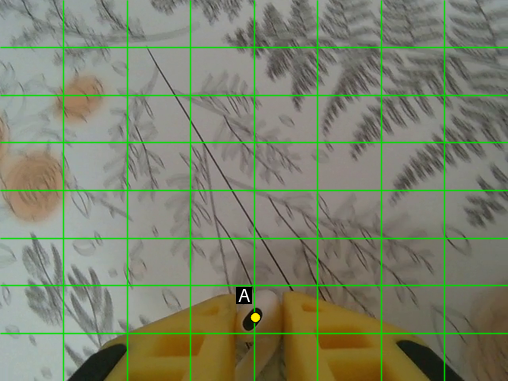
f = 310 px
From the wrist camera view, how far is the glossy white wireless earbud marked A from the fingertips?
0.7cm
